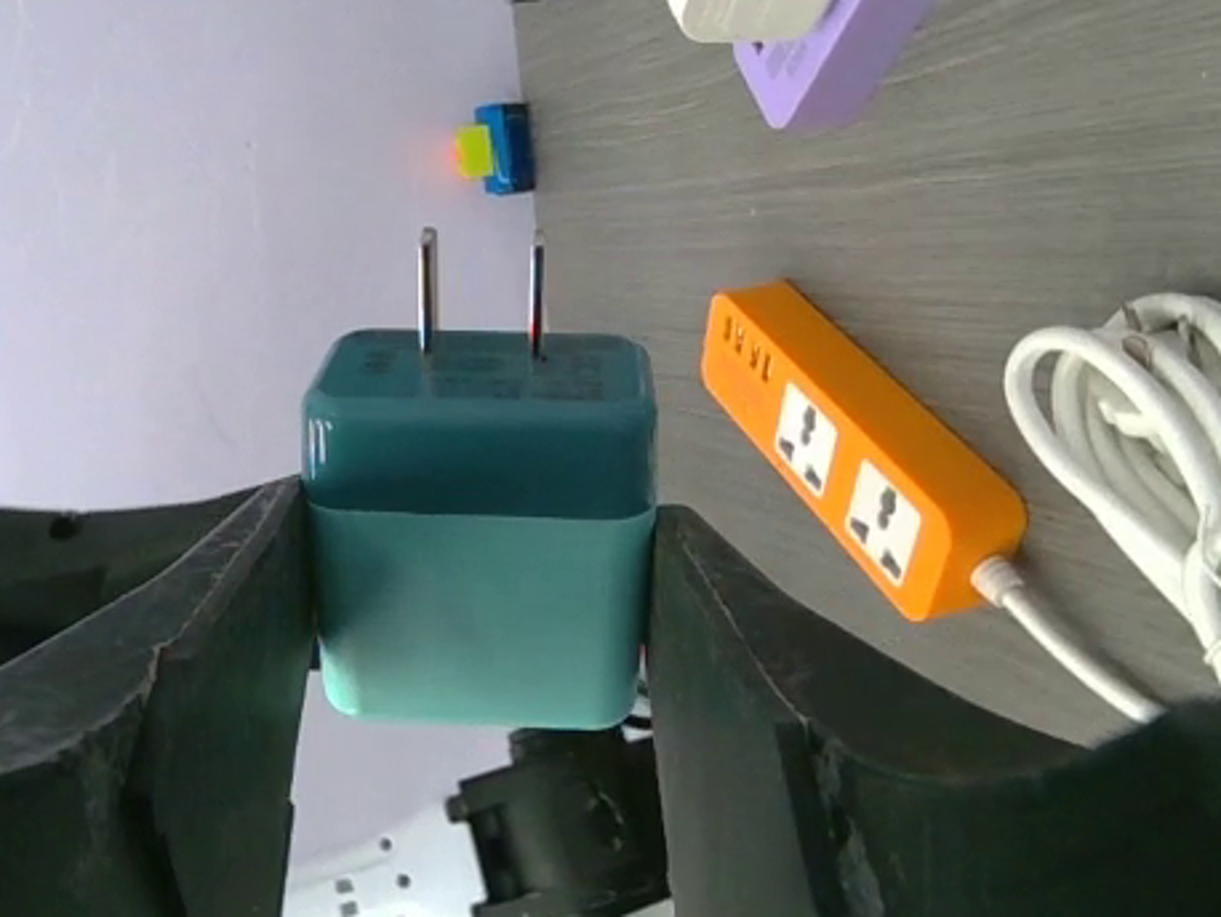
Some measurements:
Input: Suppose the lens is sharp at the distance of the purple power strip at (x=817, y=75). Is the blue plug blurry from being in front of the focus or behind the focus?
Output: in front of the focus
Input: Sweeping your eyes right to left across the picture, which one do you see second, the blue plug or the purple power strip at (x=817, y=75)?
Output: the blue plug
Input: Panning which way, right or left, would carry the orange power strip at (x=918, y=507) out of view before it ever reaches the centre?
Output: left
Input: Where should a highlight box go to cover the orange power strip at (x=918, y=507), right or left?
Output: right
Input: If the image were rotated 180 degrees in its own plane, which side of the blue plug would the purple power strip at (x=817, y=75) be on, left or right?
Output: left
